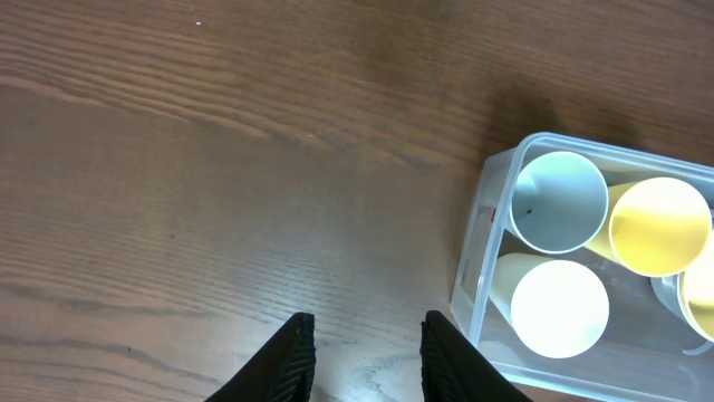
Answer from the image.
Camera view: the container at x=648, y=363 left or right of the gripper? Right.
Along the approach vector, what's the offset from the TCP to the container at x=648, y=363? 7.6 inches.
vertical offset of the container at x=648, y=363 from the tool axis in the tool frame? Down: 9.7 inches.
